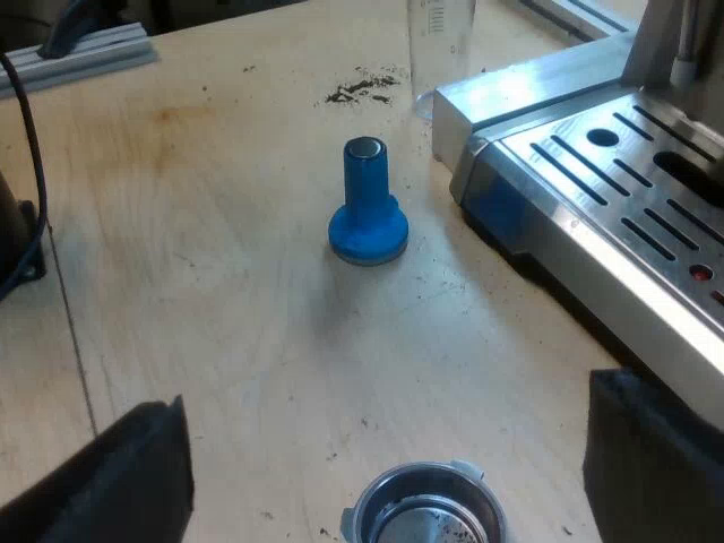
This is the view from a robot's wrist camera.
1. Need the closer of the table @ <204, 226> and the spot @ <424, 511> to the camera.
spot @ <424, 511>
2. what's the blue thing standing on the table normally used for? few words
Tamping coffee grounds
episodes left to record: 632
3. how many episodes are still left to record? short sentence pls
There are 632 episodes left to record.
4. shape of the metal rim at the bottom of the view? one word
Round
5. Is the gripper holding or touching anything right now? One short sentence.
No, the gripper is open and doesn't appear to be holding or touching anything.
